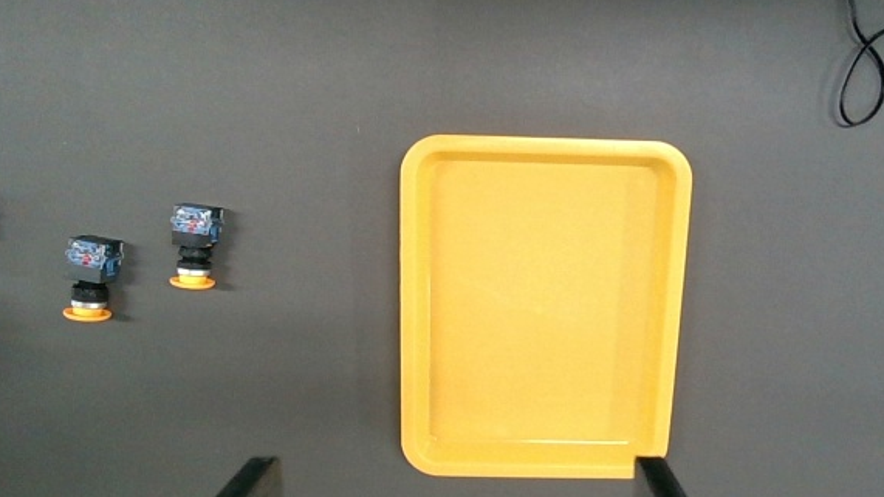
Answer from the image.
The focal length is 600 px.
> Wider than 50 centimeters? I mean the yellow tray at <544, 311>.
nope
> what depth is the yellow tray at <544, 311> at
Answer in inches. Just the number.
23.4
